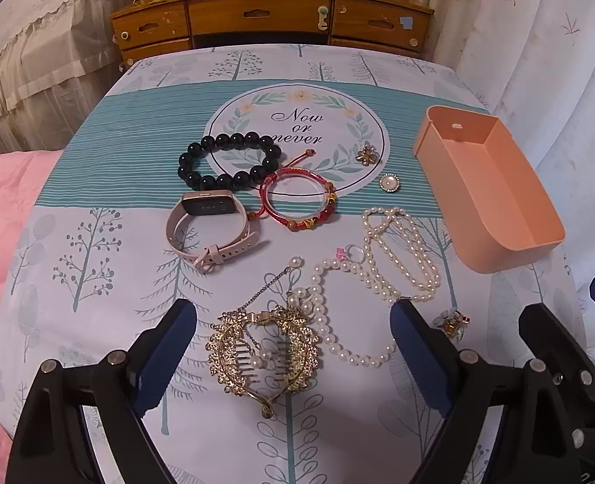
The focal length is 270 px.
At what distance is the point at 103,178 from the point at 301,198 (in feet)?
0.732

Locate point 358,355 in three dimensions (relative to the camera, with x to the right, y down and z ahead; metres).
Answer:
(0.041, 0.078, 0.170)

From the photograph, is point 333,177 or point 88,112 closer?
point 333,177

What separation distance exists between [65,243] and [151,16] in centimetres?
95.3

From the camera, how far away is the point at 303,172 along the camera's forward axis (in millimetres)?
239

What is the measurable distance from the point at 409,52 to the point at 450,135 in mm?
742

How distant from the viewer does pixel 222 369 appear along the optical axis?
0.525ft

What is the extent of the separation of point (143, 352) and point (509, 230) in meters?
0.316

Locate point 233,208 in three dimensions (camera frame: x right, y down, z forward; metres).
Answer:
(-0.052, -0.027, 0.214)

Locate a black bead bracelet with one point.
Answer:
(231, 161)

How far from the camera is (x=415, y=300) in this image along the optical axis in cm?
18.9

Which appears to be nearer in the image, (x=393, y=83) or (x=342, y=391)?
(x=342, y=391)

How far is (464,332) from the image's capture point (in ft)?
0.576

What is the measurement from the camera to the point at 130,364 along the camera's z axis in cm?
6.3

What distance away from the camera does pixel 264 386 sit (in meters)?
0.159

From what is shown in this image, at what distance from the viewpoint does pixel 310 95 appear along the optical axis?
31.4cm

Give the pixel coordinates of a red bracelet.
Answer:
(296, 201)

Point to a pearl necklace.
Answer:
[388,263]

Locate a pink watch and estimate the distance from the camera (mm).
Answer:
(209, 229), 213 mm

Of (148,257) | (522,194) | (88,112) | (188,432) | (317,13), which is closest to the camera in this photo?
(188,432)

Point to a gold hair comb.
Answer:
(265, 350)

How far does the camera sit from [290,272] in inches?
7.83
